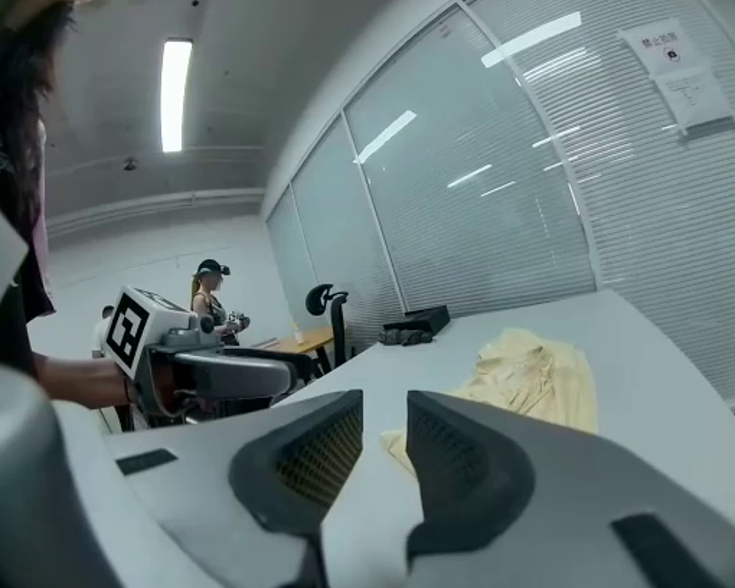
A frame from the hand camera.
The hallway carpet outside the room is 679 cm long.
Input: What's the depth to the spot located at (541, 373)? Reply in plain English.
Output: By my estimate, the spot located at (541, 373) is 0.316 m from the camera.
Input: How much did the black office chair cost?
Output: I can't tell the chair's price from the photo.
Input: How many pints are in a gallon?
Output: There are 8 pints in a gallon.
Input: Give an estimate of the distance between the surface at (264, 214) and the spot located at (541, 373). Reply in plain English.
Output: The 3D distance between the surface at (264, 214) and the spot located at (541, 373) comes to 3.344 m.
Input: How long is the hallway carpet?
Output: 679 cm
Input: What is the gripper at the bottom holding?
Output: The gripper isn't holding anything; its jaws are open and empty.
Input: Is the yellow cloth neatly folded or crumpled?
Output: The yellow cloth is crumpled.
